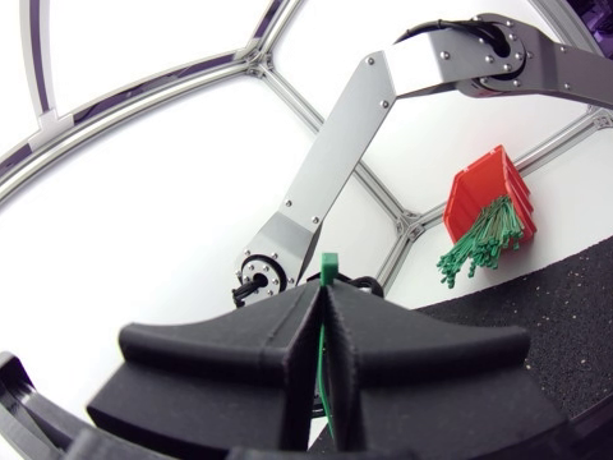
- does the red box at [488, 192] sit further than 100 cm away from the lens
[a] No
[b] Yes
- a
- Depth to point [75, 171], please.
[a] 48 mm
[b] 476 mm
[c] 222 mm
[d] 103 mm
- b
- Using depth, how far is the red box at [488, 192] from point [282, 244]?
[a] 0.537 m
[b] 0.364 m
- a
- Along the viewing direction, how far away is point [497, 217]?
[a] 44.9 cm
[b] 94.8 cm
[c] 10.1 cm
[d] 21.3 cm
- a
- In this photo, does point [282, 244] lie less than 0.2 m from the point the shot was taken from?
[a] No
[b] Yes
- a
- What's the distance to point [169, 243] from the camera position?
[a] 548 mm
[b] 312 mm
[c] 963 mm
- a
